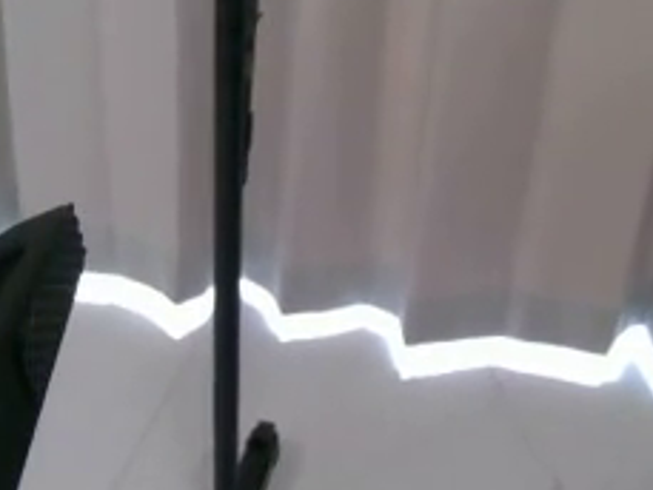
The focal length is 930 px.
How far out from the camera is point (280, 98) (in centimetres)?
133.8

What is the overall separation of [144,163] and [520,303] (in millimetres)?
596

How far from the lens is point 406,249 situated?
1379 mm

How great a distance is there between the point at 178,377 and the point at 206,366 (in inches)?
1.82

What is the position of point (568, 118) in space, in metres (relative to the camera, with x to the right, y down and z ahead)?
(0.328, -0.171, 1.249)

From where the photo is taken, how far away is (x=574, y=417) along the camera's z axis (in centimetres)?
126.9

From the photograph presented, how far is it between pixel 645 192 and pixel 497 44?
0.948 feet

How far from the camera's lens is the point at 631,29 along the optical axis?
46.00 inches

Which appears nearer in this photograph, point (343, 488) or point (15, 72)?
point (343, 488)

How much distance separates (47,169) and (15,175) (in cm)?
5.9

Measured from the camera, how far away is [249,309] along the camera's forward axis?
1.447m

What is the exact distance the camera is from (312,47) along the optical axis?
50.19 inches

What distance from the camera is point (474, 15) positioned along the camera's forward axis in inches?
47.51

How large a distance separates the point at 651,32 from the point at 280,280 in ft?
2.101

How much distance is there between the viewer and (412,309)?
1.385 metres

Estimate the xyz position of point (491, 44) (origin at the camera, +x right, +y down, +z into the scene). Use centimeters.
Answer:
(21.9, -26.4, 122.3)

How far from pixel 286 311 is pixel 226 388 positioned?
60.9cm

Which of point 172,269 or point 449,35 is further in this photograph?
point 172,269

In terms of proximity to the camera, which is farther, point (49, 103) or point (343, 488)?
point (49, 103)

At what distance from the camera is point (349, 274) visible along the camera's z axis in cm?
143.3

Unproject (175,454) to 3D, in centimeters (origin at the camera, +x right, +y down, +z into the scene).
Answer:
(-18.6, 26.1, 115.8)
